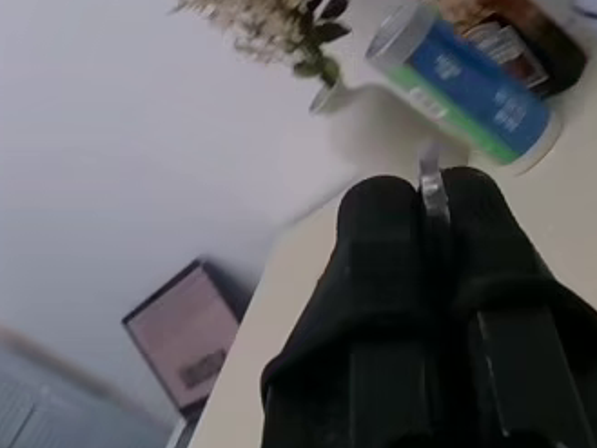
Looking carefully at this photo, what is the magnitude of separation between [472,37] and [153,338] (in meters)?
0.922

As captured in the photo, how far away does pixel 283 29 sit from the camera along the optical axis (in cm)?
59.3

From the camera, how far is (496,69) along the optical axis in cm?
51.9

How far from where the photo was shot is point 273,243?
1.045 meters

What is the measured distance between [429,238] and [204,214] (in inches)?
38.40

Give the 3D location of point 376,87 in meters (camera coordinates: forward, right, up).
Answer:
(0.625, 0.069, 0.120)

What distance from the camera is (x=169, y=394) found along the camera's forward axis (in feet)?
4.497

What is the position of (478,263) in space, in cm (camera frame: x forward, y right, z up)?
(7.2, 1.8, -0.4)

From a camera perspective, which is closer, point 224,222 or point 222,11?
point 222,11

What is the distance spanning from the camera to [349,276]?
2.85 inches

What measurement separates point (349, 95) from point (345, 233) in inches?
21.83

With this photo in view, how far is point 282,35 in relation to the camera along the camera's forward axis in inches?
23.65

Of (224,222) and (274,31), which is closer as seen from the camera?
(274,31)

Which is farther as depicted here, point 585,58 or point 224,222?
point 224,222

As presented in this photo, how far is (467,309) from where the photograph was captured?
6.7cm

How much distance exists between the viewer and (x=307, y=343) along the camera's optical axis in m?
0.067

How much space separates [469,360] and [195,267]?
3.582 feet

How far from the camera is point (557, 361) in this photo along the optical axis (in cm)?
6.1

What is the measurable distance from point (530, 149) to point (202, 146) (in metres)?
0.498

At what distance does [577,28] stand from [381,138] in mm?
194

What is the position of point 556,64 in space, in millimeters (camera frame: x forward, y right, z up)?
(546, 203, 125)
